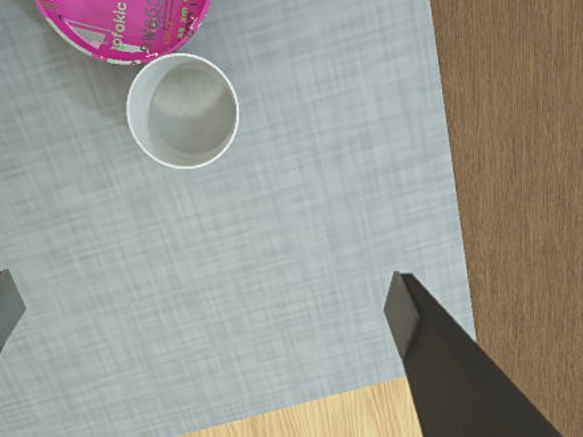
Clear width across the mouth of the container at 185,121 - 55 mm
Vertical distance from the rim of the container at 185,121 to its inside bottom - 53 mm
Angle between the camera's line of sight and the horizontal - 73°
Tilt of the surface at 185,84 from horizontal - 0°
